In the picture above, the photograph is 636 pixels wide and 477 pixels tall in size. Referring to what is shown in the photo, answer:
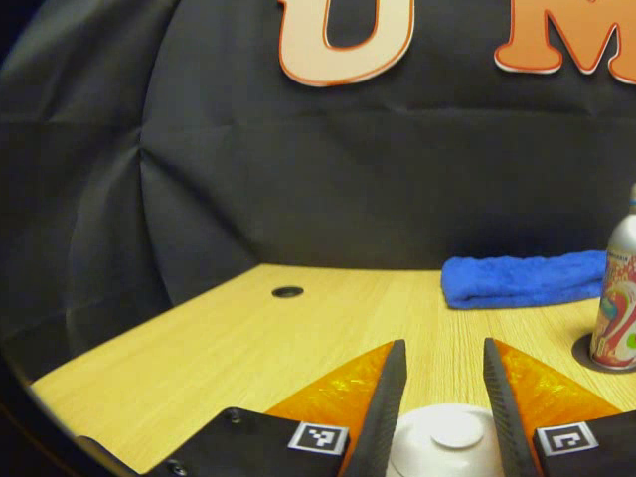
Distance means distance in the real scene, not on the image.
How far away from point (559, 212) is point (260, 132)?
0.601 metres

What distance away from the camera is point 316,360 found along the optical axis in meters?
0.331

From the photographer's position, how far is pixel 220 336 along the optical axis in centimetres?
40.2

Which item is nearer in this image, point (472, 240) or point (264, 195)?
point (472, 240)

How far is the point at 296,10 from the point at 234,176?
16.51 inches

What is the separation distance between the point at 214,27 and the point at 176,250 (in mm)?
597

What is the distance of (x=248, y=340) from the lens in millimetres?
389

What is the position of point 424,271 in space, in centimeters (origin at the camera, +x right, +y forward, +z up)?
(20.0, 58.0, -7.4)

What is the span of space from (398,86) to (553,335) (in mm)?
501

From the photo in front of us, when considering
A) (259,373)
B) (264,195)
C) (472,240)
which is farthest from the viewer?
(264,195)

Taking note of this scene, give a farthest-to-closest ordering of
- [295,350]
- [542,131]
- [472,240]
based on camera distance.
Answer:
[472,240], [542,131], [295,350]

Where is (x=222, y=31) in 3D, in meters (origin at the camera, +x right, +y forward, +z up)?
(-0.290, 0.590, 0.521)

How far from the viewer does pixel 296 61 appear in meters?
0.546

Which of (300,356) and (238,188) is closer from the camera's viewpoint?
(300,356)

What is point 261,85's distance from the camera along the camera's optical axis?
59.1cm

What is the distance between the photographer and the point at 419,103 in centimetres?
47.8

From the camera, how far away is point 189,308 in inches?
19.82

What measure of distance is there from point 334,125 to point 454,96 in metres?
0.224

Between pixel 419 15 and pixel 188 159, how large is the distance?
0.576 metres

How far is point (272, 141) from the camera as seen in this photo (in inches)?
24.00

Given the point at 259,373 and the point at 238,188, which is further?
the point at 238,188

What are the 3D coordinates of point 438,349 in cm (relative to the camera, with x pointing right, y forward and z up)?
(12.1, 31.2, -14.1)

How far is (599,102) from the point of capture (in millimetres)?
328
